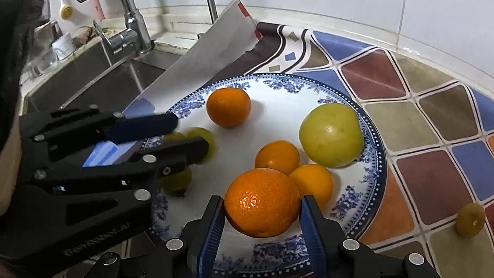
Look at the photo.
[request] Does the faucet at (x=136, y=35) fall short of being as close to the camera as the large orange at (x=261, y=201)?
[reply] yes
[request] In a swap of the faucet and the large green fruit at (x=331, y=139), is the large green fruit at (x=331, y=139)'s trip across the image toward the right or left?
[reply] left
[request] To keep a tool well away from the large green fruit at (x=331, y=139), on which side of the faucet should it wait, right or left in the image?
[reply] left
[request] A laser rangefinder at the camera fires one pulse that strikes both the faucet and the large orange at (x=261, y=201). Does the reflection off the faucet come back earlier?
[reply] no
